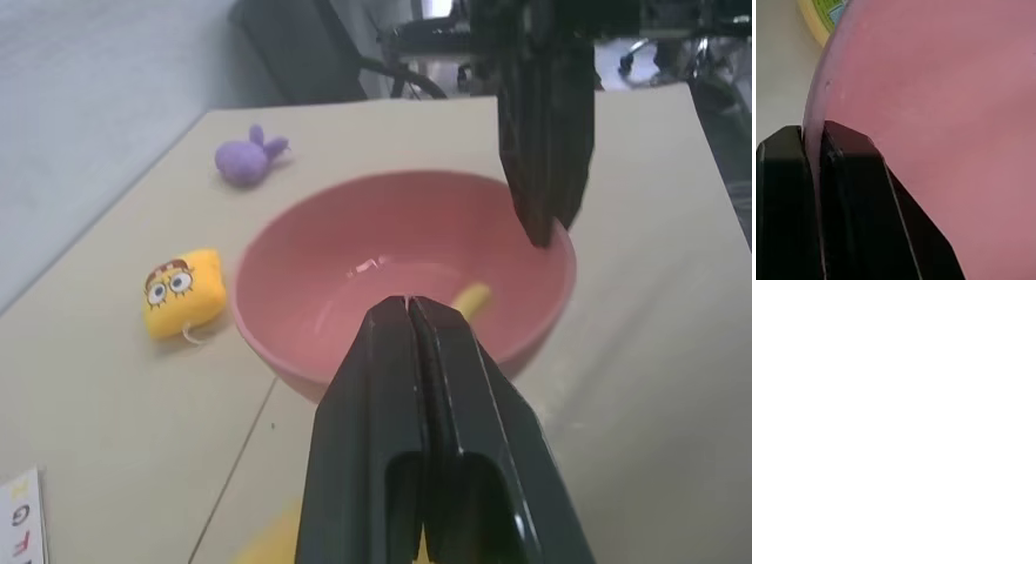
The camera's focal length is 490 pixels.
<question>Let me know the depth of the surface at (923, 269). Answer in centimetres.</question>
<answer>~6.7 cm.</answer>
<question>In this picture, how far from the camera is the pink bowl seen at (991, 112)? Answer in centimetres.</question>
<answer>~15.1 cm.</answer>
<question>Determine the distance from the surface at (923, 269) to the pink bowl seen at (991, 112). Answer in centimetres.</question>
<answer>~9.1 cm.</answer>
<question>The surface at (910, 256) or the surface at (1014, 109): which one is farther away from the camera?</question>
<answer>The surface at (1014, 109).</answer>
